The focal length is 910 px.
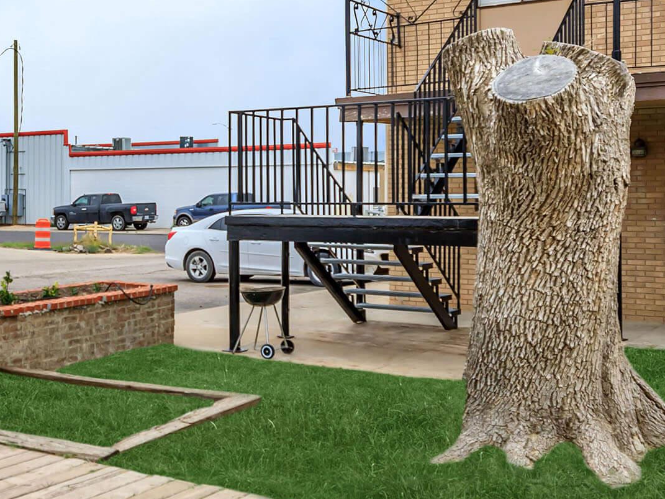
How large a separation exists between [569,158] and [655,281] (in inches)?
266

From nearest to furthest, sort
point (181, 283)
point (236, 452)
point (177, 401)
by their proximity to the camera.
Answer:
point (236, 452) → point (177, 401) → point (181, 283)

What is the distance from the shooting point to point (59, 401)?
22.3 ft

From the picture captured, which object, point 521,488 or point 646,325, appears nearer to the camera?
point 521,488

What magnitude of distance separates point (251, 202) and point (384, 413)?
13.6 feet

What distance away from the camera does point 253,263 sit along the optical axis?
1568 cm

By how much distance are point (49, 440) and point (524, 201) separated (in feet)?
10.2

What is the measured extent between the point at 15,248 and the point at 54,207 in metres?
14.4

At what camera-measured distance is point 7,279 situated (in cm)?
834

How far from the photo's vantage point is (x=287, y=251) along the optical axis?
34.4 ft

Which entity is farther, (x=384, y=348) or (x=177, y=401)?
(x=384, y=348)

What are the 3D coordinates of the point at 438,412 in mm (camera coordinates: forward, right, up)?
(6048, 713, -1082)

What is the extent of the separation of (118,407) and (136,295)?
2.86 m

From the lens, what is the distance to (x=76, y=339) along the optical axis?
8.62 m

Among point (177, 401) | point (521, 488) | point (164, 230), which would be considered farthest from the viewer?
point (164, 230)

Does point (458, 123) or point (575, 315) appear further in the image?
point (458, 123)

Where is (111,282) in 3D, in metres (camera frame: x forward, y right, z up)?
(9.95, -2.32, -0.34)

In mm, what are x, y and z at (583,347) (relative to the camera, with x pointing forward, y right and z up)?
(4930, 1386, -541)

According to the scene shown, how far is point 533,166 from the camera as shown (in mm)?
4843

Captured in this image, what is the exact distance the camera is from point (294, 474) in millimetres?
4957

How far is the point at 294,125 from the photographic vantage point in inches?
355

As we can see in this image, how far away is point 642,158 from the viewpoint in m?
10.8

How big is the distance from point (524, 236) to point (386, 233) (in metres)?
3.54
